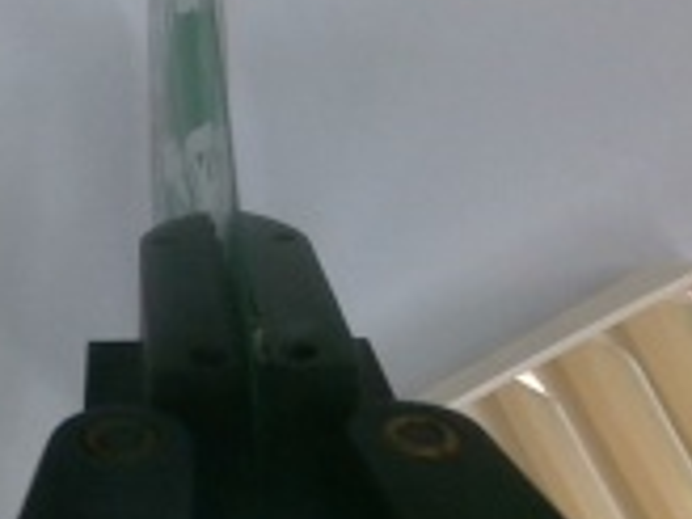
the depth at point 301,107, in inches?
It's roughly 13.0 inches from the lens.
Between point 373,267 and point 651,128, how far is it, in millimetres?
Estimated: 107 millimetres.
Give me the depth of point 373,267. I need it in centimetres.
Its depth is about 33.9 centimetres.
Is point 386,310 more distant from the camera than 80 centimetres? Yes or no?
no
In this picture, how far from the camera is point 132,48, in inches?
I'd say 12.5 inches.
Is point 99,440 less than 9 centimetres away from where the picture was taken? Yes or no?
yes
